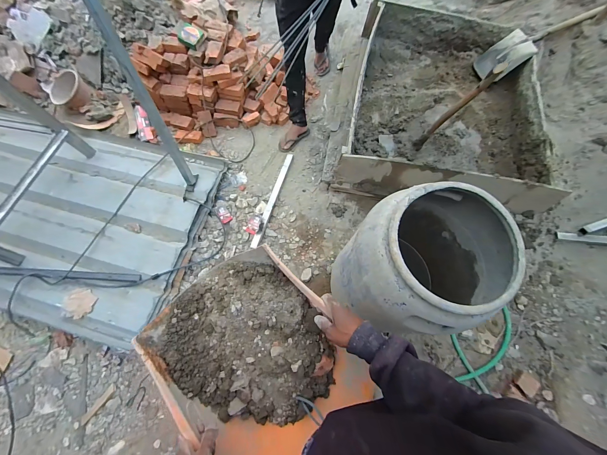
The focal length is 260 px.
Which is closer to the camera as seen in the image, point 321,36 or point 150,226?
point 150,226

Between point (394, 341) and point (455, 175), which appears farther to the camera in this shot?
point (455, 175)

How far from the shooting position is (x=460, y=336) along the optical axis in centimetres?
125.7

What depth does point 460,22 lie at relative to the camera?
1.776 meters

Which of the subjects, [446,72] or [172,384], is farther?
[446,72]

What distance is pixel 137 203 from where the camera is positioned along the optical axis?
151.7 cm

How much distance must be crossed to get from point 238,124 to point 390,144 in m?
0.998

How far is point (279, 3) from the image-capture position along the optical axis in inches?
49.81

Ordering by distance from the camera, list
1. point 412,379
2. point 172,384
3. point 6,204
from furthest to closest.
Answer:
point 6,204, point 172,384, point 412,379

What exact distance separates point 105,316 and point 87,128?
1.332m

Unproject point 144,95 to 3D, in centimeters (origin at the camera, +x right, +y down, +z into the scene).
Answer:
(-72.3, -60.1, 120.6)

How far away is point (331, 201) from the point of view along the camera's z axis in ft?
4.939

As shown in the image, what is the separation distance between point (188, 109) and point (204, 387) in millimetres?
1808

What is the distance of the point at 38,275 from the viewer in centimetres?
135.2

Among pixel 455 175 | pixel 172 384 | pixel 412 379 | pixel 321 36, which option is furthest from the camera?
pixel 321 36

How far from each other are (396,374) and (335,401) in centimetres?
26.7

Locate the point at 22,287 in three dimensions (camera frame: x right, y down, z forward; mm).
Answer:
(-1445, 308, 1358)

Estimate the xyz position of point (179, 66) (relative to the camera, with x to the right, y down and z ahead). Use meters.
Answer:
(-0.799, -1.035, 1.702)

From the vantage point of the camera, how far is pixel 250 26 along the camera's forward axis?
7.673ft

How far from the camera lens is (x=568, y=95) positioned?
1592 millimetres

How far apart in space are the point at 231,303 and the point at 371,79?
1.901m

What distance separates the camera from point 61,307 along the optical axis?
1.322 meters

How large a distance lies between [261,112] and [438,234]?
143.4 centimetres
